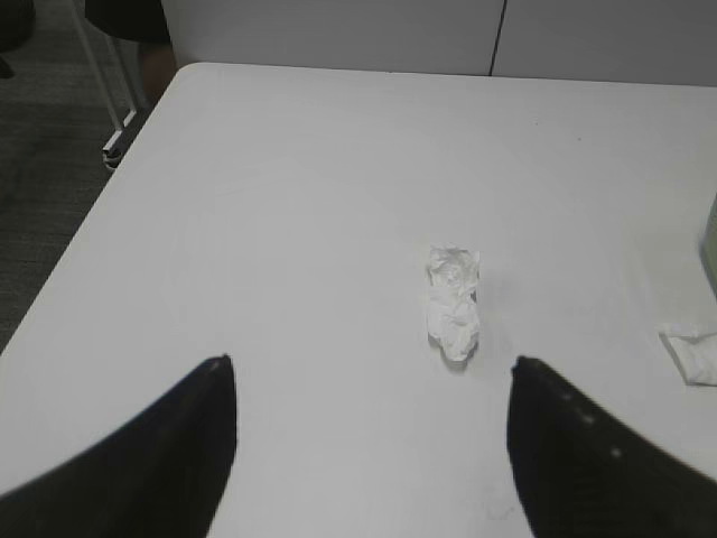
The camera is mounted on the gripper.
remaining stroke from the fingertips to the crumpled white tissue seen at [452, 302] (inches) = 10.4
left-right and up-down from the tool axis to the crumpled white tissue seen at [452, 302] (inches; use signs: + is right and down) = [+2.6, +4.3]
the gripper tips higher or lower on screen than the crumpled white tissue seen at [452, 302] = lower
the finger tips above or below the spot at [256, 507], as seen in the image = above
